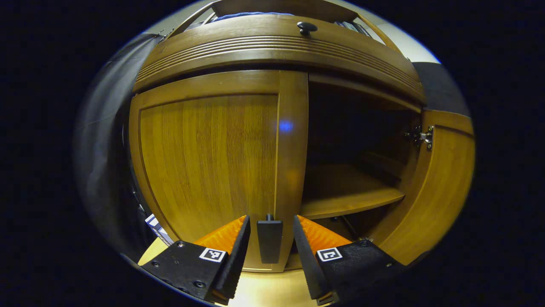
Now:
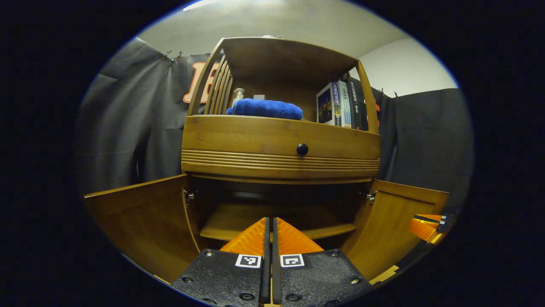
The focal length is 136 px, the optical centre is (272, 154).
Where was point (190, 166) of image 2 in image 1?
[141, 82]
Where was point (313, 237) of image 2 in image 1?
[345, 210]
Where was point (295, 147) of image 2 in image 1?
[294, 26]
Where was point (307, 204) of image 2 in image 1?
[327, 165]
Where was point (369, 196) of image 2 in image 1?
[424, 136]
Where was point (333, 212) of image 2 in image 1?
[364, 174]
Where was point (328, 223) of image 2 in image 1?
[364, 187]
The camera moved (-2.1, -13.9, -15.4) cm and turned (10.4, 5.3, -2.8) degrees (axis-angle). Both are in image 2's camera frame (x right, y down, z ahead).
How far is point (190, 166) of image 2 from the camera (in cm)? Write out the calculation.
Match in image 1: (141, 82)
Lens distortion: too large to triangulate
Depth: about 26.1 cm
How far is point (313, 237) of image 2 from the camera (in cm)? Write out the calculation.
Match in image 1: (345, 210)
Lens distortion: too large to triangulate
Depth: about 32.9 cm
